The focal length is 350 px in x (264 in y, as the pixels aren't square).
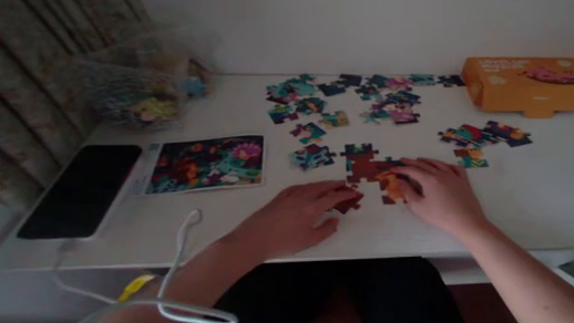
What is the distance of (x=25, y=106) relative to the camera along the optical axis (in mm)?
486

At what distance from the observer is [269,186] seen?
525 mm

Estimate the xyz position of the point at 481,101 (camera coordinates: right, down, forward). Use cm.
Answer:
(34.5, -13.8, 54.6)

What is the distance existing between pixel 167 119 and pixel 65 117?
0.127 m

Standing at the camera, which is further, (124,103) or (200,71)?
(200,71)

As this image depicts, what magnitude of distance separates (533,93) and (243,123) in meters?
0.527

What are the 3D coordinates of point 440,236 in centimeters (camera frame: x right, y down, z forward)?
(19.8, 12.8, 43.5)

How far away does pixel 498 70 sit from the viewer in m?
0.550

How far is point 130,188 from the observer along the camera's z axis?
55.7 centimetres

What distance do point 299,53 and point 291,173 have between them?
0.344 meters

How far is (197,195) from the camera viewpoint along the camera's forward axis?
535 mm

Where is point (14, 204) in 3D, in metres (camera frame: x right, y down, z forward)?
(-0.324, 0.061, 0.546)

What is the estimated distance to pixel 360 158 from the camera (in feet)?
1.759

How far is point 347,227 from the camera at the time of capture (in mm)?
453

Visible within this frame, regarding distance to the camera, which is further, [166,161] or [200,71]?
[200,71]

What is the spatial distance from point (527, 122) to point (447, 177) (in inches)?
9.97

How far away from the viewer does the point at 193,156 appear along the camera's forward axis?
592 mm

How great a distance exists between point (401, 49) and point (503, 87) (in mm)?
248

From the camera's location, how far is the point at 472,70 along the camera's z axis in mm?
578

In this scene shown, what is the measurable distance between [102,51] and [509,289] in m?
0.696

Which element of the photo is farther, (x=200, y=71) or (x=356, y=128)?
(x=200, y=71)
